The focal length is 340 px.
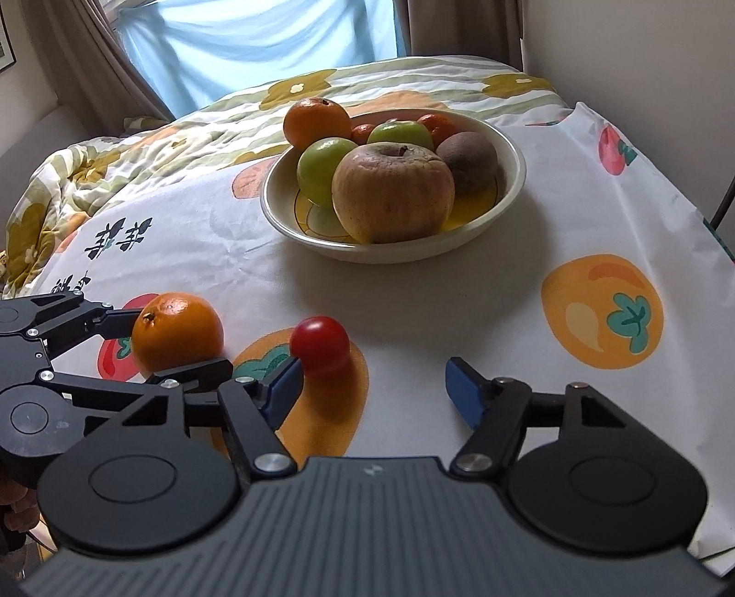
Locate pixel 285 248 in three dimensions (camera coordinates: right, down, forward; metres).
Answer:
(-0.064, -0.026, 0.253)

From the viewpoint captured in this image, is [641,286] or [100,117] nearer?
[641,286]

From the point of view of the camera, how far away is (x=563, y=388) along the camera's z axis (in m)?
0.151

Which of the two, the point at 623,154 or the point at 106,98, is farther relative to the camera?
the point at 106,98

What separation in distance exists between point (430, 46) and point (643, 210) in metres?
1.359

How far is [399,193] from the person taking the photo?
0.177 m

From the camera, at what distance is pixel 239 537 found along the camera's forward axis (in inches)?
1.46

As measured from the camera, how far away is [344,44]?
1.291 meters

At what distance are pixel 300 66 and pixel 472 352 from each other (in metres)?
1.622

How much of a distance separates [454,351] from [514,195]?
0.104m

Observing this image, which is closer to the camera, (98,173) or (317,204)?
(317,204)

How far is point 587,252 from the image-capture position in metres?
0.202

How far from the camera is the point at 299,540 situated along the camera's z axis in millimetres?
38

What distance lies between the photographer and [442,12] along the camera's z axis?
3.433 feet

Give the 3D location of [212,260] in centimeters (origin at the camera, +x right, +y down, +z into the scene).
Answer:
(-13.1, -1.9, 26.1)

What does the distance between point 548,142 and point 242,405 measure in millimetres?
350

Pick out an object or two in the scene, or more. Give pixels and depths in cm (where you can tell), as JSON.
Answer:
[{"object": "bowl", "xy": [460, 239], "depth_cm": 19.0}, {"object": "orange", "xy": [177, 338], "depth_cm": 16.1}, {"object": "tomato", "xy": [320, 346], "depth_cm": 16.8}, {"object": "brown round fruit", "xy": [469, 159], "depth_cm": 22.8}, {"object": "folded quilt", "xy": [69, 184]}]

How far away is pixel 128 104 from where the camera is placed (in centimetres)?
127.9
